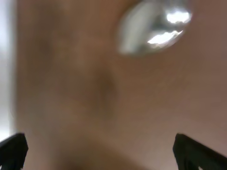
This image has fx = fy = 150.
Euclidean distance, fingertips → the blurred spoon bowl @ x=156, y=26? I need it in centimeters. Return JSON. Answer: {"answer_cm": 11.0}
